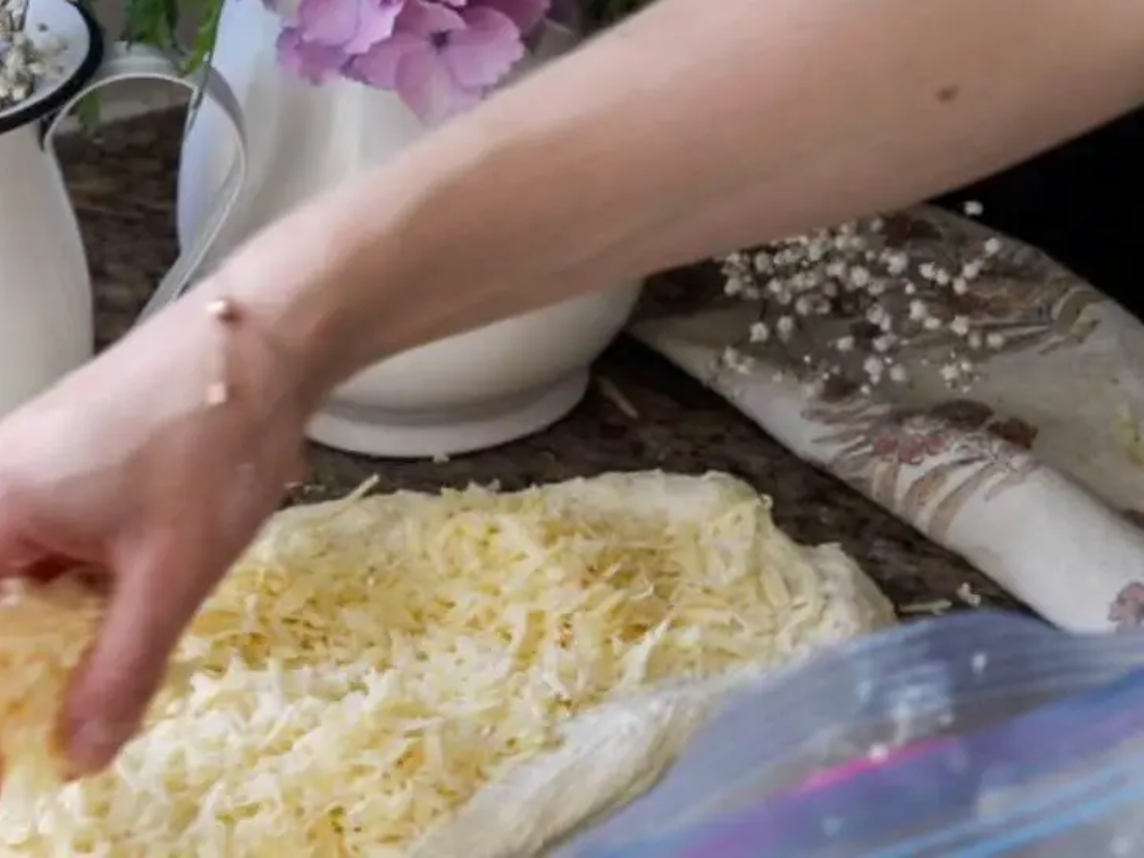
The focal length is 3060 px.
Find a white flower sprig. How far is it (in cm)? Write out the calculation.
Pixel: (860, 308)
Endpoints: (728, 295), (1001, 334)
Span in pixels = sqrt((1001 - 728)**2 + (334 - 295)**2) = 276 px
Physical span ~ 10.2 cm
Depth = focal length * physical span / span in pixels = 3060 * 10.2 / 276 = 113.1 cm
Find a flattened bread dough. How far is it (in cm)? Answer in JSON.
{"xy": [521, 791], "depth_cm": 89.8}
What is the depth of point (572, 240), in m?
0.816
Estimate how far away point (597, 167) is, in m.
0.808
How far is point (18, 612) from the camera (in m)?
0.817
